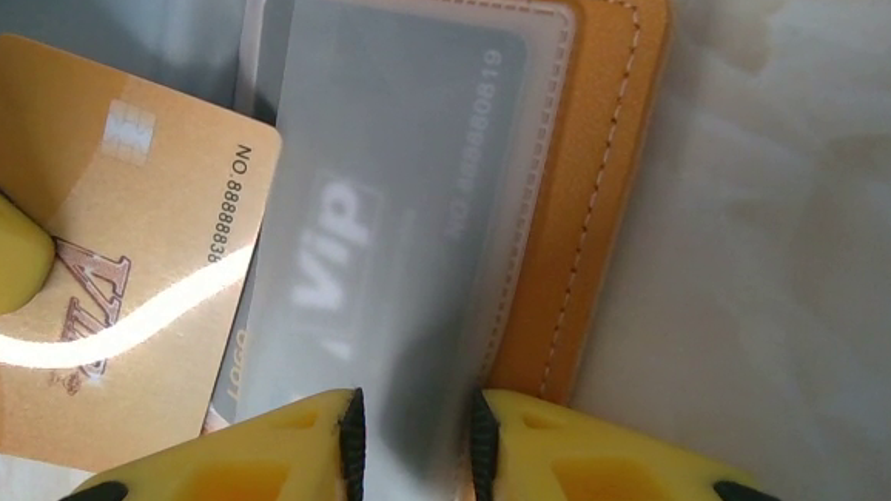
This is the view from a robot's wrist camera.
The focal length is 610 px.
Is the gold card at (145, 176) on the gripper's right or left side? left
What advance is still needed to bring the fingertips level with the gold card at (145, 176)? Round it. 0.03 m
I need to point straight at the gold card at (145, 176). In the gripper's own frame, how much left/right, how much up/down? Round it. left by 0.05 m; up by 0.03 m
